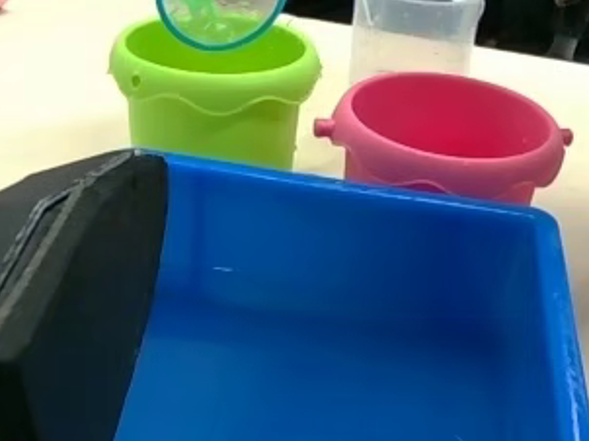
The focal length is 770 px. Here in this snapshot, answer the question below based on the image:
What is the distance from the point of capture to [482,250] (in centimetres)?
31.3

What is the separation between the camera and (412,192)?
1.058ft

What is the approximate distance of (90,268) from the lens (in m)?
0.07

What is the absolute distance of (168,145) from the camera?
402 millimetres

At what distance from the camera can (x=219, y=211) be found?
335 mm

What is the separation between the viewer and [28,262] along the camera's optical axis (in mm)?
69

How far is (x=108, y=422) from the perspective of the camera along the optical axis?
0.271 ft

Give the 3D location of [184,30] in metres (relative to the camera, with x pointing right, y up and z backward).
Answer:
(-0.058, 0.101, -0.407)

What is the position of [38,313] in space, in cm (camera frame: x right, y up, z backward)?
(-2.0, -0.7, -6.5)

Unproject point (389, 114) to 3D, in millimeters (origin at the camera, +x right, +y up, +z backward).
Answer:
(48, 55, -390)

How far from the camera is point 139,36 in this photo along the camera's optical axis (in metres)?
0.41

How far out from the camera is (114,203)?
0.267 ft
